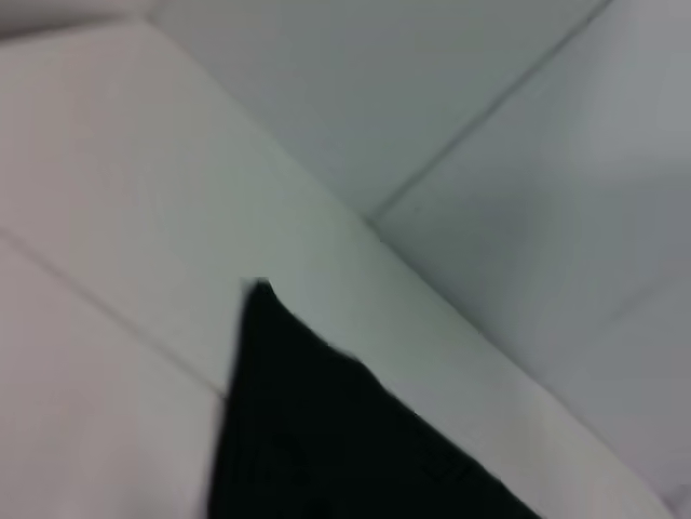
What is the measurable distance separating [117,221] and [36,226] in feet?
0.23

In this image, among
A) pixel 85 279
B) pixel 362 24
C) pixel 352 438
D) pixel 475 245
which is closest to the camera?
pixel 85 279

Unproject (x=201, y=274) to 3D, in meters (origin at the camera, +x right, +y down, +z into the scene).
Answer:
(-0.089, 0.007, 0.431)

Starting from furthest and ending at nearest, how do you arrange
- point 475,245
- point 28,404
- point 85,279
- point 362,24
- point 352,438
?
point 475,245 > point 362,24 > point 352,438 > point 85,279 > point 28,404

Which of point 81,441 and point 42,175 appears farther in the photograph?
point 42,175

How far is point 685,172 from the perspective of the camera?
0.90m

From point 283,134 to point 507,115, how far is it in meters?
0.29

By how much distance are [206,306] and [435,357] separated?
0.36 meters

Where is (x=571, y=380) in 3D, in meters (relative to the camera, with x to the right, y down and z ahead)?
(0.361, 0.180, 1.023)

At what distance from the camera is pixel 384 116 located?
33.71 inches

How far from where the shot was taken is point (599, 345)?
100.1 cm

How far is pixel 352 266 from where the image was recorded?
2.333ft

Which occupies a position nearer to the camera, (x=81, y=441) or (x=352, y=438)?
(x=81, y=441)

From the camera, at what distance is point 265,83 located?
2.743 feet

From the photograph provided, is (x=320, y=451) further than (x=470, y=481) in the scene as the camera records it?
No

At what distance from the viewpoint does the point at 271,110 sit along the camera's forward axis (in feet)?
2.79

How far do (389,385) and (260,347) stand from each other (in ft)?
0.56

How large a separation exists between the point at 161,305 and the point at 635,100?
0.73 metres

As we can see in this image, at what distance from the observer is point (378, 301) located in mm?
691

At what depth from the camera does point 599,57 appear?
0.84m

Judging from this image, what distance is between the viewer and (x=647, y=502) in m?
1.00

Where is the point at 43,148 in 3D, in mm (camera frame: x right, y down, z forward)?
(-175, -69, 396)

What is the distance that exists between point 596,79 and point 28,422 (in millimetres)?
805
